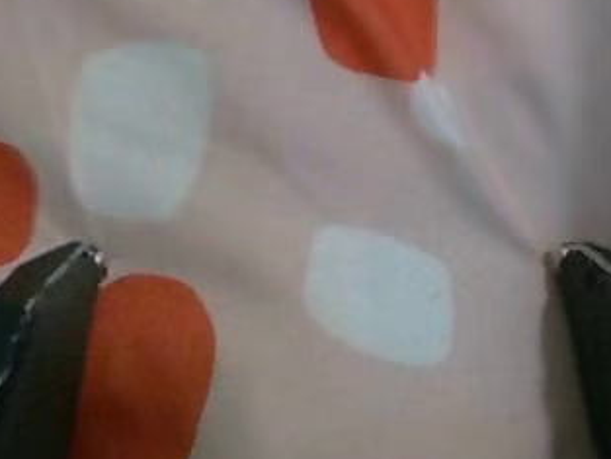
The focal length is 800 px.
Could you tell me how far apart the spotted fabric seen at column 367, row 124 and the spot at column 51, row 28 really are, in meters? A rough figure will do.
0.05 m
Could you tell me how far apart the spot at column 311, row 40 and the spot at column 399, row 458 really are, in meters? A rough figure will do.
0.06 m
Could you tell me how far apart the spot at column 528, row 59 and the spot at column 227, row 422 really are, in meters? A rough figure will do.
0.06 m
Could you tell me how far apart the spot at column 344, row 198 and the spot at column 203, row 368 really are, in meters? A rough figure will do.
0.03 m
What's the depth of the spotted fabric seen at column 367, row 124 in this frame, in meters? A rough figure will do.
0.11 m
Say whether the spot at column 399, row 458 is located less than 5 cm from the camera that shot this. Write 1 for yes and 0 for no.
0
